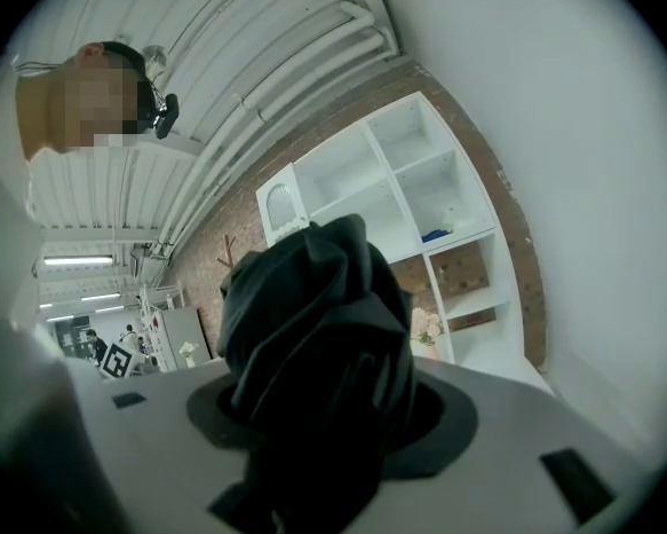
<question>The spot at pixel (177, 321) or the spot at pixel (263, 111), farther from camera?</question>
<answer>The spot at pixel (177, 321)</answer>
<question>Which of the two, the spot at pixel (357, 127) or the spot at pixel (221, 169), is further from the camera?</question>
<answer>The spot at pixel (221, 169)</answer>
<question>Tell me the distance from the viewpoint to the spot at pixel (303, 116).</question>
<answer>45 inches</answer>
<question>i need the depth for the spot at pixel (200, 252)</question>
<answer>80 inches</answer>
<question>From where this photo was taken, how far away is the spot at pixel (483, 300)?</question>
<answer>21 inches</answer>
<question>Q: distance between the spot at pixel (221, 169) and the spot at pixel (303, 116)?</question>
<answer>34 inches</answer>
